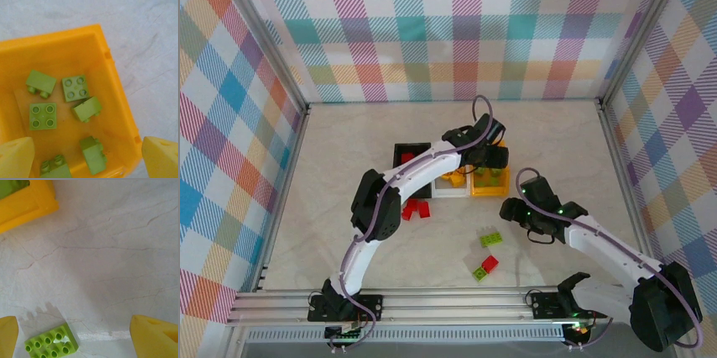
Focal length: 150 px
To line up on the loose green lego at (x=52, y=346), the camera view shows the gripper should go down.
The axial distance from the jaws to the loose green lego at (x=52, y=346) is 5 centimeters.
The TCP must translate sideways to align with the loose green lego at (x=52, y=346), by 2 centimeters to the left.
